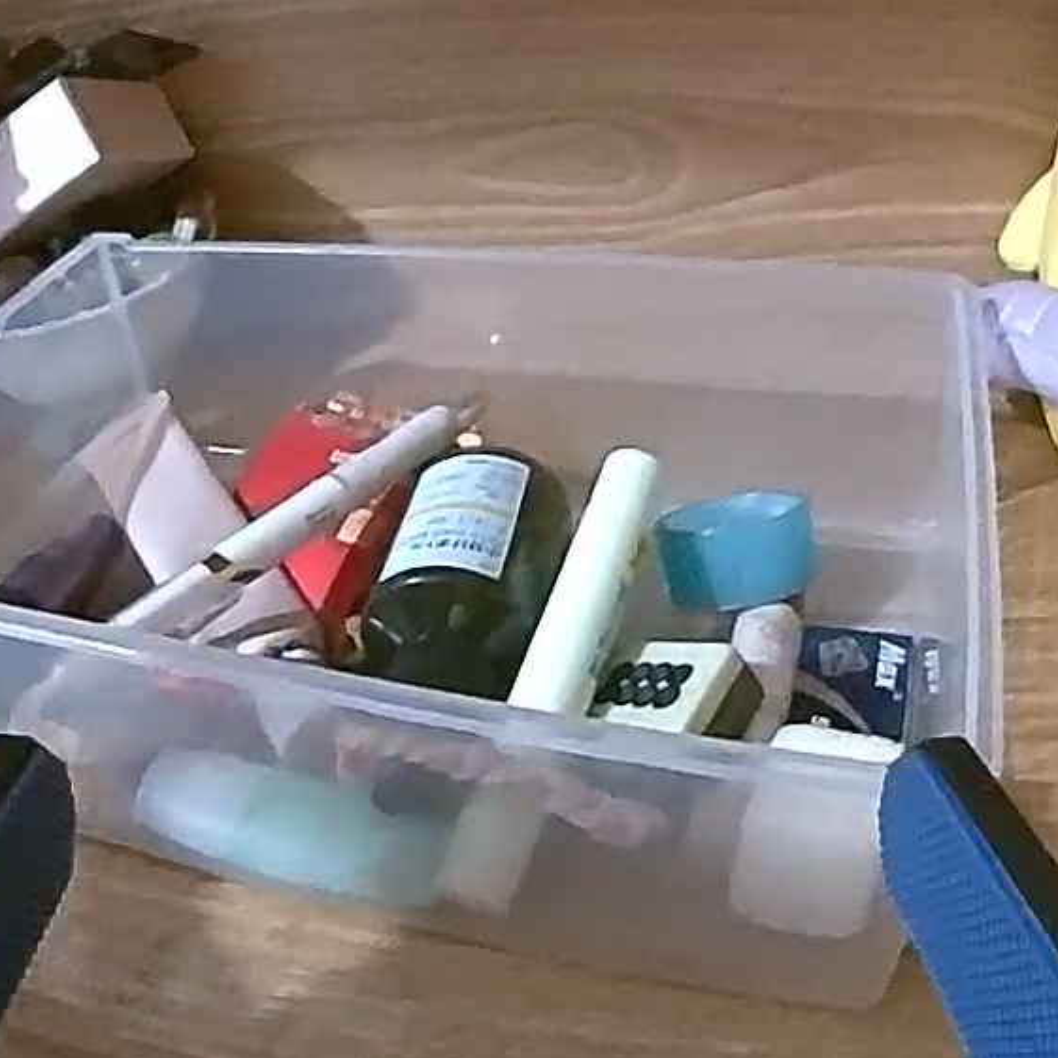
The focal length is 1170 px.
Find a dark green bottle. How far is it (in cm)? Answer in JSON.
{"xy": [485, 530], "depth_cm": 25.6}
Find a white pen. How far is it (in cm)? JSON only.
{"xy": [244, 555], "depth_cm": 26.3}
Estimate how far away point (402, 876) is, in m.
0.208
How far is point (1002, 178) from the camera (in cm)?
36.0
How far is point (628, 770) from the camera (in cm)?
16.6
